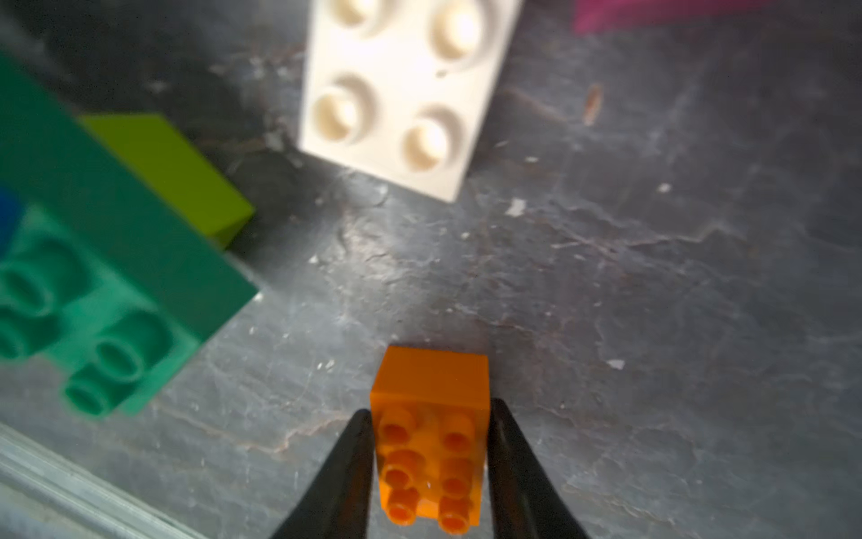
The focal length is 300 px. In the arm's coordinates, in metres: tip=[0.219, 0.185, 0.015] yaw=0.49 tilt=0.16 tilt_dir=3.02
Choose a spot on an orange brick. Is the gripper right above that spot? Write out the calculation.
Orange brick: at (431, 387)
Going straight down, the gripper lands at: (426, 432)
Offset right in the image ≈ 0.002 m
Offset up in the image ≈ 0.021 m
Image right, in the arm's axes = (cos(yaw), sin(yaw)) = (cos(0.49), sin(0.49)) = (0.882, 0.471)
Image up, in the arm's axes = (-sin(yaw), cos(yaw)) = (-0.471, 0.882)
Move = offset right · image right + offset up · image up = 0.002 · (0.882, 0.471) + 0.021 · (-0.471, 0.882) = (-0.008, 0.019) m
New position = tip + move = (0.219, 0.185) + (-0.008, 0.019) = (0.211, 0.204) m
Length of the move = √((-0.008)² + 0.019²) = 0.021 m
Lined up (within 0.02 m)? 0.021 ≥ 0.02, so no
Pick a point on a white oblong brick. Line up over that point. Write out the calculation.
White oblong brick: at (401, 93)
Going straight down, the gripper lands at: (426, 432)
Offset right in the image ≈ -0.004 m
Offset up in the image ≈ 0.087 m
Image right, in the arm's axes = (cos(yaw), sin(yaw)) = (cos(0.49), sin(0.49)) = (0.882, 0.471)
Image up, in the arm's axes = (-sin(yaw), cos(yaw)) = (-0.471, 0.882)
Move = offset right · image right + offset up · image up = -0.004 · (0.882, 0.471) + 0.087 · (-0.471, 0.882) = (-0.045, 0.075) m
New position = tip + move = (0.219, 0.185) + (-0.045, 0.075) = (0.174, 0.260) m
Length of the move = √((-0.045)² + 0.075²) = 0.087 m
Lined up before moving (within 0.02 m)? 0.087 ≥ 0.02, so no
